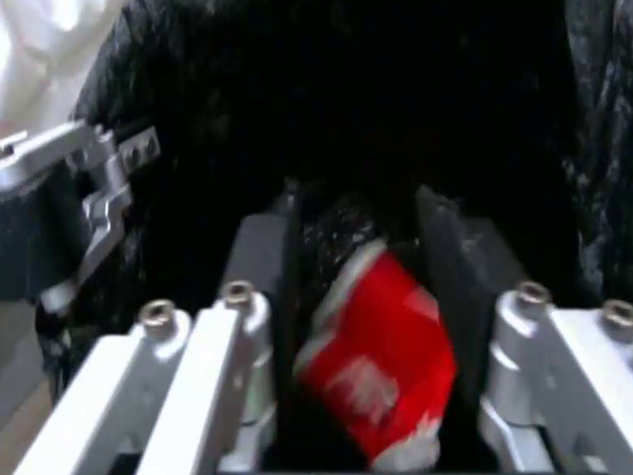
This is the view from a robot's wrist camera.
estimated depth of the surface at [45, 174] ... 5 inches.
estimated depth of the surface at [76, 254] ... 6 inches.
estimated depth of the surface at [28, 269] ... 5 inches.
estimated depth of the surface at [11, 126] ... 17 inches.
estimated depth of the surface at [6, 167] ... 5 inches.
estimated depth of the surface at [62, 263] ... 6 inches.
